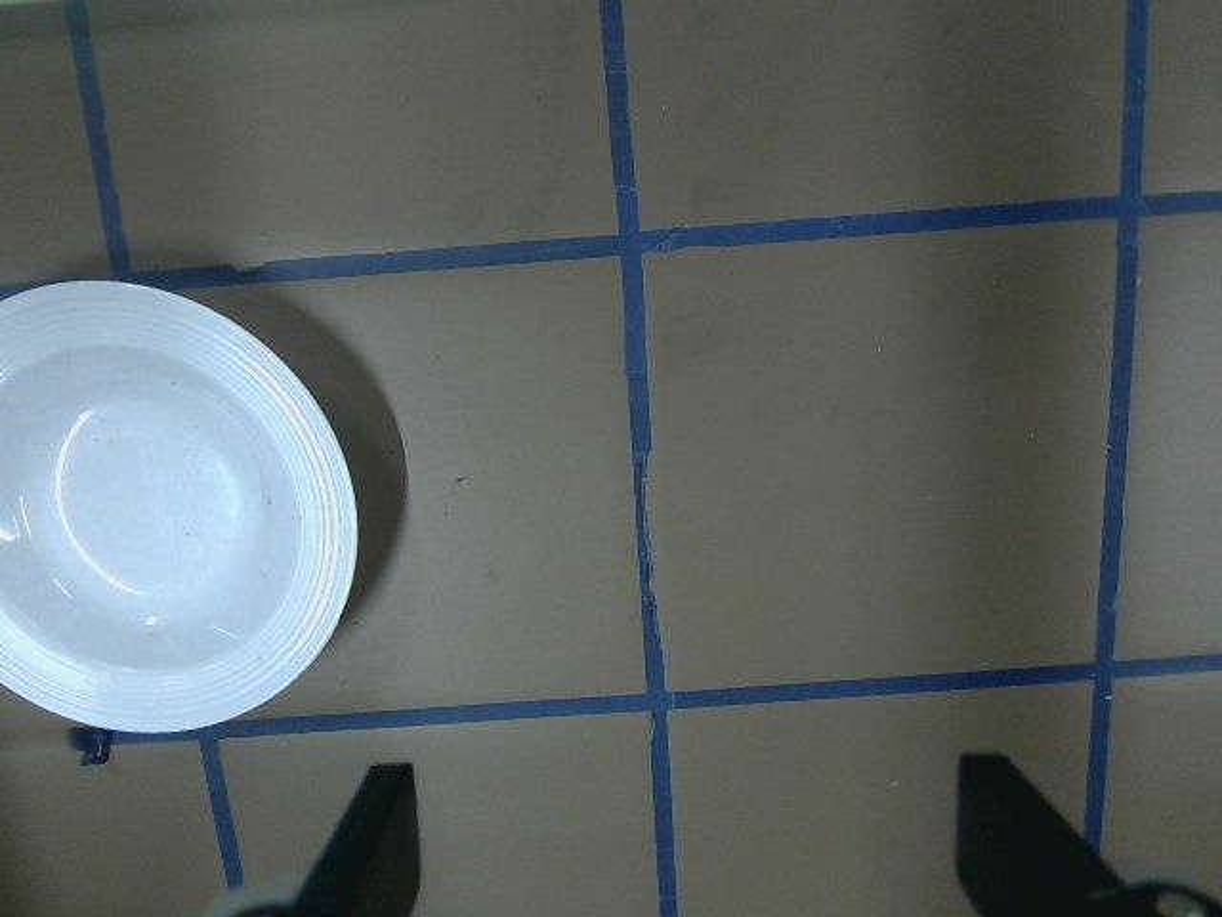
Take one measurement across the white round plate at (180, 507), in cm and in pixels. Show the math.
Physical span: about 21.5 cm
Edges: (178, 297), (178, 728)
Span in the image = 728 - 297 = 431 px
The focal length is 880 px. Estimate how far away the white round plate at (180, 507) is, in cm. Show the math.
Distance = focal length * physical span / span in the image = 880 * 21.5 / 431 = 43.9 cm
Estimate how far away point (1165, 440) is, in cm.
44.1
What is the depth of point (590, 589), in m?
0.459
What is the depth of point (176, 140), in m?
0.410
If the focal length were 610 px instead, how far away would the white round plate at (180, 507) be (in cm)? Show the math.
Distance = focal length * physical span / span in the image = 610 * 21.5 / 431 = 30.4 cm
